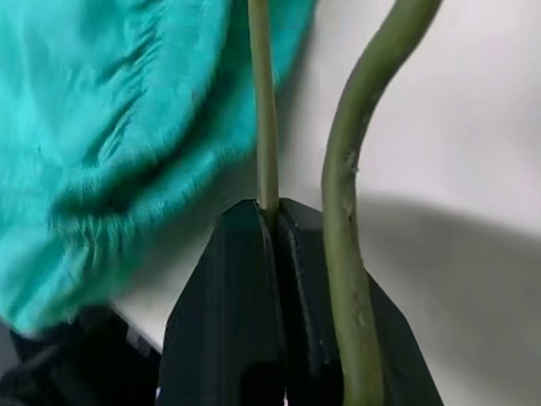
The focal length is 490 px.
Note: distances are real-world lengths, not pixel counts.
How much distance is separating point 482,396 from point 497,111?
5.7cm

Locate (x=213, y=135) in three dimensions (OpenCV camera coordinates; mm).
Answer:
(-14, -17, 119)

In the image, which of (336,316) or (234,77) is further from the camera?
(234,77)

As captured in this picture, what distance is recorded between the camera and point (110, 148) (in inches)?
4.89

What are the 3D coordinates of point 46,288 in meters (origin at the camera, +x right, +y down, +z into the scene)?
(-0.063, 0.024, 0.131)

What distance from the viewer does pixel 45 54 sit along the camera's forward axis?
140 millimetres

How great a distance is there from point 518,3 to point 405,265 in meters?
0.058

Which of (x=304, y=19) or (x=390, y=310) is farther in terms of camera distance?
(x=304, y=19)

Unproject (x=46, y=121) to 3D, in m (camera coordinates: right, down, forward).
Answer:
(-0.069, -0.025, 0.141)

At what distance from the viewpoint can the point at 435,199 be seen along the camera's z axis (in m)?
0.106

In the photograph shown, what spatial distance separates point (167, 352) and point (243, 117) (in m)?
0.070

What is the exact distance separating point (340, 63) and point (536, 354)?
0.072 metres

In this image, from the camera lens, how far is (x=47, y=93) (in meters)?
0.141

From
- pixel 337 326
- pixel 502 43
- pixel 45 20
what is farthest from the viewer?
pixel 45 20

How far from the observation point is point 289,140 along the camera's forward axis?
0.390 ft

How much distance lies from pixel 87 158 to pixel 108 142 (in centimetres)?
1.1

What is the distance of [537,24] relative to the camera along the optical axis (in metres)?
0.096

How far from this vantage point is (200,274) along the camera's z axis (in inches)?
2.80

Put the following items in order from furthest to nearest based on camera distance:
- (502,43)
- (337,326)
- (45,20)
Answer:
1. (45,20)
2. (502,43)
3. (337,326)

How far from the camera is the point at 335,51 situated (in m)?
0.115

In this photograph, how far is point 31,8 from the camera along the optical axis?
0.141 meters

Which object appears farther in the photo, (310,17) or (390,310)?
(310,17)

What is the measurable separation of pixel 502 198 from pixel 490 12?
3.8 cm
